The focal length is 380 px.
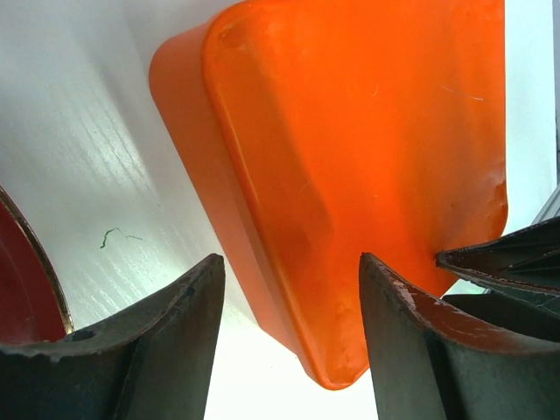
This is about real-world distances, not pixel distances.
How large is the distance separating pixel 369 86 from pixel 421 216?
8.1cm

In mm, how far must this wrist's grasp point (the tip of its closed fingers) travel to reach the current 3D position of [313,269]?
19

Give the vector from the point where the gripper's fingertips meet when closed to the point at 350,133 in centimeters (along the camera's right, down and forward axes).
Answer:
(2.6, -5.2, 1.3)

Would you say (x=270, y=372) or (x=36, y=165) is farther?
(x=270, y=372)

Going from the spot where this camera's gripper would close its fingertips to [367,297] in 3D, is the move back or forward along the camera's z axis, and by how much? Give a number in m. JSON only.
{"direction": "back", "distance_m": 0.020}

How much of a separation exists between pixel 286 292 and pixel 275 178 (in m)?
0.05

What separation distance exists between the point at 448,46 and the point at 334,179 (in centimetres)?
9.7

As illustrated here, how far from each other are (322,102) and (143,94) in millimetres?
80

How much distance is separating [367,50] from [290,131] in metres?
0.05

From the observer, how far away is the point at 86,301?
17.0 cm

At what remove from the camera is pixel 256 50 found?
0.13 metres

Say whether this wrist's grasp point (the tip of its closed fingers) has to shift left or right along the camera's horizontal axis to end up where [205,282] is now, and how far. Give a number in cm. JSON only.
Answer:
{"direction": "left", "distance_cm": 2.7}

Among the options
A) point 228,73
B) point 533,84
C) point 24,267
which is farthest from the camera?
point 533,84

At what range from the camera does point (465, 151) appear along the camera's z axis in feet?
0.71

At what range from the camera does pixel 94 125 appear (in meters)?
0.16

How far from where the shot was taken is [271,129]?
0.449 feet

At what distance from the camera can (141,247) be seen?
0.18 m

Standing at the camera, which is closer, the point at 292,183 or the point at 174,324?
the point at 174,324

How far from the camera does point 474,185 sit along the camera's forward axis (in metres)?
0.23

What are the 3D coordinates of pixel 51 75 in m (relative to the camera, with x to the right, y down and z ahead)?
(-0.088, -0.052, 0.148)

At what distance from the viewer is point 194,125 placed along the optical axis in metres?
0.14

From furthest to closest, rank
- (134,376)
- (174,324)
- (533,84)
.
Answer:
(533,84) > (174,324) > (134,376)

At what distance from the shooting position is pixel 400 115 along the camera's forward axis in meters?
0.18

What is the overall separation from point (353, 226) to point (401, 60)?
79 millimetres

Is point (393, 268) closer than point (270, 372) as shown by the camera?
Yes

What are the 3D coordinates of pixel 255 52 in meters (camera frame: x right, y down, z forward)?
(-0.008, -0.052, 0.127)

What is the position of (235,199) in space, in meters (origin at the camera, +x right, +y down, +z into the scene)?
(-0.017, -0.004, 0.147)
